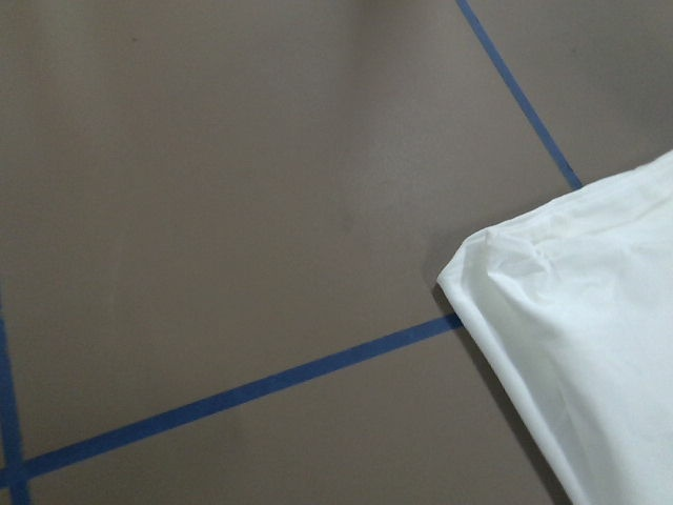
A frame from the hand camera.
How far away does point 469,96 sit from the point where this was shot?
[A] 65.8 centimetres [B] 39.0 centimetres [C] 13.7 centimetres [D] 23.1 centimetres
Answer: B
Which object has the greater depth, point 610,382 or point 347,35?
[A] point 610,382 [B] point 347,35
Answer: B
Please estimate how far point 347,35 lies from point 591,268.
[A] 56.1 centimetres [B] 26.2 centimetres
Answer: B
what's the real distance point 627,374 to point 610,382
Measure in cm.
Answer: 1.4 centimetres
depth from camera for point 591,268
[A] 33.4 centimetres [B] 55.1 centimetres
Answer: A
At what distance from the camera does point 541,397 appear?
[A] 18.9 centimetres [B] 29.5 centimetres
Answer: B
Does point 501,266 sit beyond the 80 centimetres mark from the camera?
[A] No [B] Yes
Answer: A
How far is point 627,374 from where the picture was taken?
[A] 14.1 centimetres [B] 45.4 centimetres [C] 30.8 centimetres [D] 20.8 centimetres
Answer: C
